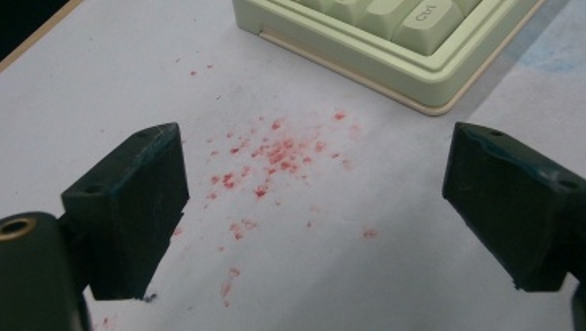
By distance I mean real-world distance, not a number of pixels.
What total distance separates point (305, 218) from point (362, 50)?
0.074 meters

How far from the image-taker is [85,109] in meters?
0.248

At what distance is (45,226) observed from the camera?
0.219 feet

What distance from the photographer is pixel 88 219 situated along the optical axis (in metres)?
0.069

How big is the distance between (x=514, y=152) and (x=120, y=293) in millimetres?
93

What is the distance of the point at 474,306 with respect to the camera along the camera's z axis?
105 millimetres

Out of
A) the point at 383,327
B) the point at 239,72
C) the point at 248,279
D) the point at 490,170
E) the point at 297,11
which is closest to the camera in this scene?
the point at 490,170

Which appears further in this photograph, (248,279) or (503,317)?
(248,279)

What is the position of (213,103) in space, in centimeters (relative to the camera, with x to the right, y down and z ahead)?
(-4.5, -3.6, 19.9)

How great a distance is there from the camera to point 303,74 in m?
0.183

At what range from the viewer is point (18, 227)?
0.221 ft

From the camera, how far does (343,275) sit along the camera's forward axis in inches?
4.90

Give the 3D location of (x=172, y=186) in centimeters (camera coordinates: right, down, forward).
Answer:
(-3.3, 0.6, 9.6)

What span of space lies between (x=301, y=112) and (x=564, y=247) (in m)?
0.121

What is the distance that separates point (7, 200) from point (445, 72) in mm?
271

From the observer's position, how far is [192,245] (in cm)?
15.5

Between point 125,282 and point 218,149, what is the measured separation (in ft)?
0.363

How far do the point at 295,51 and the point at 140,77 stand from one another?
0.119 metres

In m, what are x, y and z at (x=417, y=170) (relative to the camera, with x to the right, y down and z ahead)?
(0.048, 0.002, 0.134)

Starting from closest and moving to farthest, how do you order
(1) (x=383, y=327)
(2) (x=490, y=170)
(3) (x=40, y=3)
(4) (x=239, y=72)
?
(2) (x=490, y=170) → (1) (x=383, y=327) → (4) (x=239, y=72) → (3) (x=40, y=3)

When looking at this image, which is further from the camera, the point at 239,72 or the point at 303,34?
the point at 239,72

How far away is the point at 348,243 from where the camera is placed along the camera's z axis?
5.11 inches

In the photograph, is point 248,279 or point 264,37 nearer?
point 248,279
